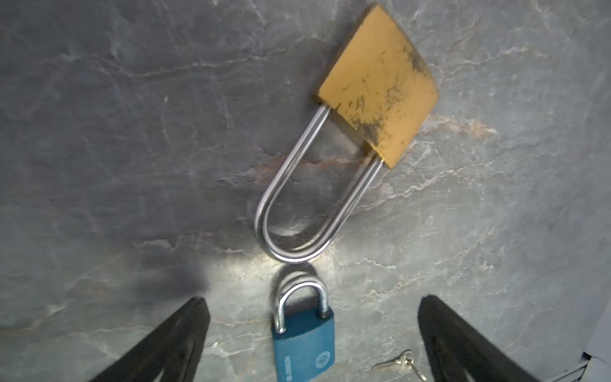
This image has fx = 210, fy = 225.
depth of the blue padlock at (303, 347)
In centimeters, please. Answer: 12.0 centimeters from the camera.
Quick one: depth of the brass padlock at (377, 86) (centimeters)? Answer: That's 9.6 centimeters.
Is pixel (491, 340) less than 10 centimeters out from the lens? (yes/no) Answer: no
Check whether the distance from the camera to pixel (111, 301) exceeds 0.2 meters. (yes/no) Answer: no
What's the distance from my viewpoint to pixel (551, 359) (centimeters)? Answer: It's 34.2 centimeters away.
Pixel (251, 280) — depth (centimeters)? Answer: It's roughly 11.5 centimeters from the lens.
